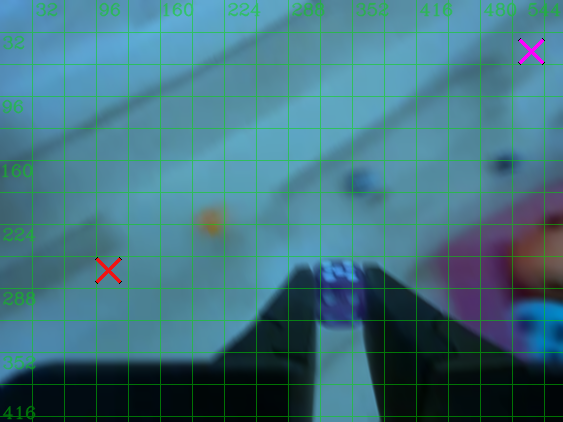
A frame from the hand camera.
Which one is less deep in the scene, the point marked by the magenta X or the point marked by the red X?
That's the point marked by the red X.

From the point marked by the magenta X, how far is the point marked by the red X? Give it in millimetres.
That's roughly 395 mm.

